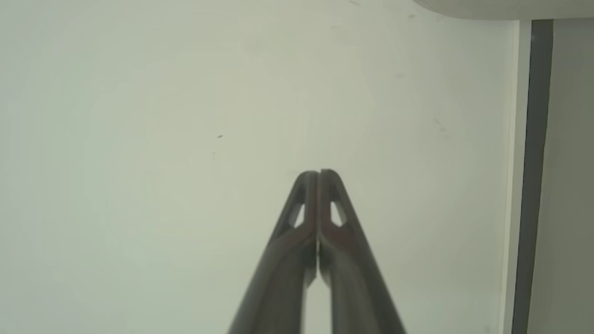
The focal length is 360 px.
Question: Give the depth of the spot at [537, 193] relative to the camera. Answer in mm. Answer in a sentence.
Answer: The spot at [537, 193] sits about 651 millimetres away.

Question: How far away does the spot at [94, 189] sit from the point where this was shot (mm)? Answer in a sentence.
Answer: I'd estimate 610 millimetres.

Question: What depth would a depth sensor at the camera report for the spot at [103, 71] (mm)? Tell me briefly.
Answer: About 540 millimetres from the camera.

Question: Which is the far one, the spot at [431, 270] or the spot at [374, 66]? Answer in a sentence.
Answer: My answer is the spot at [431, 270].

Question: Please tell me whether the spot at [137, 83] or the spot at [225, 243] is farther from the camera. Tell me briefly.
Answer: The spot at [225, 243].

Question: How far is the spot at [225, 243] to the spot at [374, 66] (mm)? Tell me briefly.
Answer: Roughly 406 millimetres.

